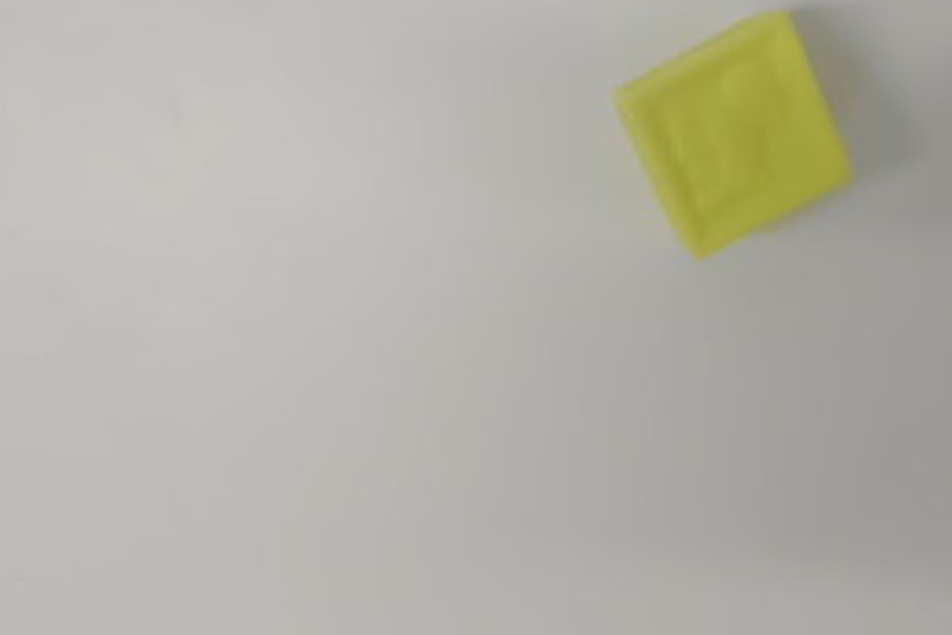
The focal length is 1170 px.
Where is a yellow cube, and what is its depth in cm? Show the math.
Position in the image: (730, 126)
Edges: (652, 175), (818, 92)
Size in the image = sqrt((818 - 652)^2 + (175 - 92)^2) = 186 px
Real size: about 5.4 cm
Distance = focal length * real size / size in the image = 1170 * 5.4 / 186 = 34.0 cm
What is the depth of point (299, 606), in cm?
45.2
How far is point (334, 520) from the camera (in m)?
0.442
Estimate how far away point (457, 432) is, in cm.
43.2
